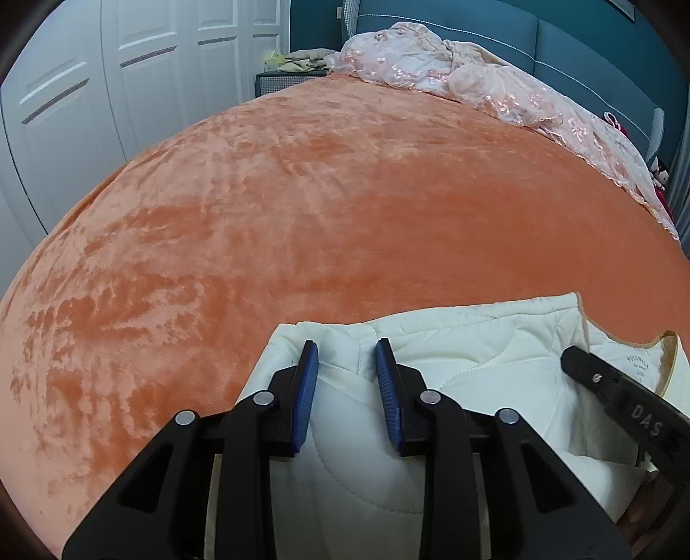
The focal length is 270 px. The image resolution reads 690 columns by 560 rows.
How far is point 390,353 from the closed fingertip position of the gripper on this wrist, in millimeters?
30

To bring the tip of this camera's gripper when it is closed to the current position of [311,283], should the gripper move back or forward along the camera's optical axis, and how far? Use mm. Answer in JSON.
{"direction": "forward", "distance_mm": 24}

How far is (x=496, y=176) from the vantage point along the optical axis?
0.287m

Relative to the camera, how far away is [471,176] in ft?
0.893

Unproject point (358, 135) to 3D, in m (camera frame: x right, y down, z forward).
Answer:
(0.018, -0.197, 0.323)

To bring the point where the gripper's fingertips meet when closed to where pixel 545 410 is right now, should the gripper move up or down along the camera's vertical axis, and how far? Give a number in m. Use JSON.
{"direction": "down", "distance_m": 0.037}

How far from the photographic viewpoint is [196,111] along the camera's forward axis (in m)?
0.875

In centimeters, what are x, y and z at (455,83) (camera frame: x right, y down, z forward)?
(36.4, -65.2, 64.5)

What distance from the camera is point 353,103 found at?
1.518 feet

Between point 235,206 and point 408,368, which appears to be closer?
point 408,368

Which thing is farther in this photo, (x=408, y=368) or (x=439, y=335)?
(x=439, y=335)

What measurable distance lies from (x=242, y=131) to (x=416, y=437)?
0.397m

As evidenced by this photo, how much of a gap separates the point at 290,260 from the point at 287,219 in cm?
4.3

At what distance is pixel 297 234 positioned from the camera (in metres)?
0.181

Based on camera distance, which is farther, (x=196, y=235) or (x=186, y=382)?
(x=196, y=235)

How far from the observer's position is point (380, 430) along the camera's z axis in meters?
0.097

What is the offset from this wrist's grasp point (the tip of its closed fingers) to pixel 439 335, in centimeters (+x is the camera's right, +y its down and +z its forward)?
(5.1, -0.5, 0.3)

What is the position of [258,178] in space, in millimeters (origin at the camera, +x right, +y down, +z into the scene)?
(-81, -96, 228)

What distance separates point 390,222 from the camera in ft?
0.649

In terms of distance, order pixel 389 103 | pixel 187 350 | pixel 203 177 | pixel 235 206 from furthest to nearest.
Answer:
pixel 389 103 → pixel 203 177 → pixel 235 206 → pixel 187 350

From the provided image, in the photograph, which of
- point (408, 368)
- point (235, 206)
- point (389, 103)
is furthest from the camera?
point (389, 103)

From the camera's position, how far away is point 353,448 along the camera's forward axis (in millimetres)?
92

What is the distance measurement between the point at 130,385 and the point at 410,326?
156 millimetres

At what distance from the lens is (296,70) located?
1.028 metres

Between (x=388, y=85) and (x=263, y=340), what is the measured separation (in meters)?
0.893

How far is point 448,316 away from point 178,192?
25.3 cm

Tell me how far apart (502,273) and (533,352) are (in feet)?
0.220
